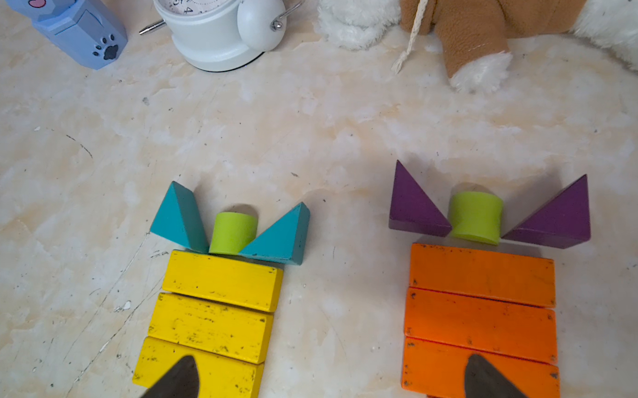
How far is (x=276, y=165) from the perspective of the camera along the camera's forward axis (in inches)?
10.67

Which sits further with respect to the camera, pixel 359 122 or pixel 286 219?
pixel 359 122

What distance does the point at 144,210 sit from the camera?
28.1 centimetres

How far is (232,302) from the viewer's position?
228mm

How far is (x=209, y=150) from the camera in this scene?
0.288m

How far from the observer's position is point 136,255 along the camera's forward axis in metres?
0.270

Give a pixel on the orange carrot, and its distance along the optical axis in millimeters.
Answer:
(481, 321), 195 millimeters

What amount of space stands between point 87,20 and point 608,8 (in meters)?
0.437

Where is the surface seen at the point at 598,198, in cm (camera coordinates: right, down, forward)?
(19.9, -0.1, 21.6)

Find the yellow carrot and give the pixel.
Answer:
(211, 326)

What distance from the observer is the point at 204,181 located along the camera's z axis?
27.9cm

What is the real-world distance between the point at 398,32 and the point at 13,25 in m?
0.472

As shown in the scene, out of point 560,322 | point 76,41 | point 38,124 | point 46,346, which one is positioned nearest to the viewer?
point 560,322

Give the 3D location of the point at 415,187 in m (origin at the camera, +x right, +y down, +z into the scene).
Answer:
(0.067, -0.007, 0.213)

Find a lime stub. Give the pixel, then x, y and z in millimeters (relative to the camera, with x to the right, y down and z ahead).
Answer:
(233, 232), at (-66, 24, 243)

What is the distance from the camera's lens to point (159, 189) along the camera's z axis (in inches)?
11.23

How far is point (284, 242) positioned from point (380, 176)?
9.3 cm

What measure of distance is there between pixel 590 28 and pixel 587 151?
0.082 m

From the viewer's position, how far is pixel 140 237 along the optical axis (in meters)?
0.274

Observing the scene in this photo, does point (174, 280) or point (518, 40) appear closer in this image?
point (174, 280)
